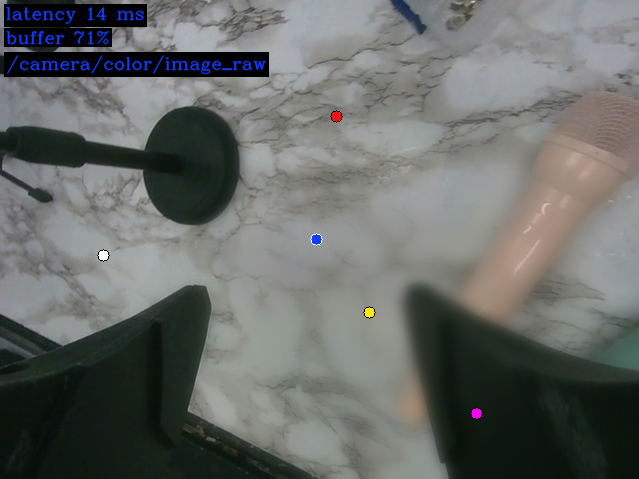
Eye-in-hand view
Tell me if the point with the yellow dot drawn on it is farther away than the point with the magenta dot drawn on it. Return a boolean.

true

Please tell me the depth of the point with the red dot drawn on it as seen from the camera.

30.7 centimetres

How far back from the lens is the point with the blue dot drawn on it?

32.2 centimetres

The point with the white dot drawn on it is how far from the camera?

44.1 centimetres

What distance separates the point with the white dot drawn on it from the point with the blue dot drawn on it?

27.1 centimetres

